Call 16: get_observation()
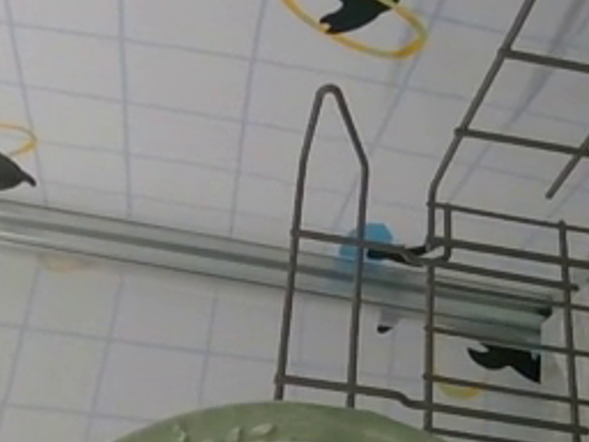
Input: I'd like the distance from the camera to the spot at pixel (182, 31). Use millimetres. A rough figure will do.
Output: roughly 570 mm
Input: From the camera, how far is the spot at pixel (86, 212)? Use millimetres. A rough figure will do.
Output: roughly 794 mm
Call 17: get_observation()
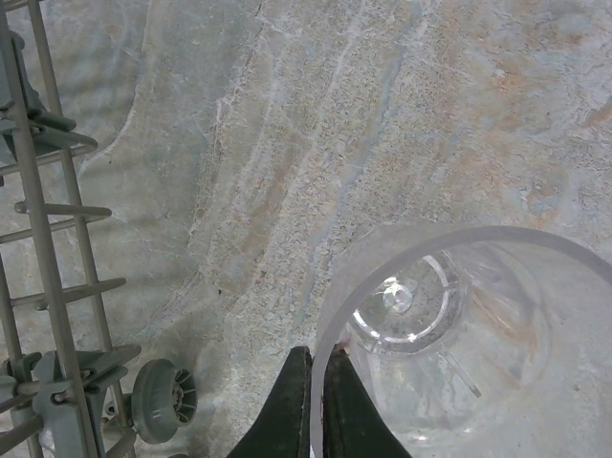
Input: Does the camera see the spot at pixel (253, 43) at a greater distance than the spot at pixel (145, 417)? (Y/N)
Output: Y
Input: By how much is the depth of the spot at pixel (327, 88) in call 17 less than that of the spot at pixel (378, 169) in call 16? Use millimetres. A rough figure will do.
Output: 499 mm
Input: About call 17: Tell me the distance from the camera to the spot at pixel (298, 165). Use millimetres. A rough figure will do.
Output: roughly 184 mm
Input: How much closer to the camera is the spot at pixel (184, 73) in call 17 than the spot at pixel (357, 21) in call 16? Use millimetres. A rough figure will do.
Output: 354 mm
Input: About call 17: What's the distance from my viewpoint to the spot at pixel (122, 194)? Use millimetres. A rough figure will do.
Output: roughly 194 mm
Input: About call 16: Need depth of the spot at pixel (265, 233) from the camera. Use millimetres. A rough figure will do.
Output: roughly 792 mm
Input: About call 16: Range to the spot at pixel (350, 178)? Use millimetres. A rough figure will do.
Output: roughly 698 mm
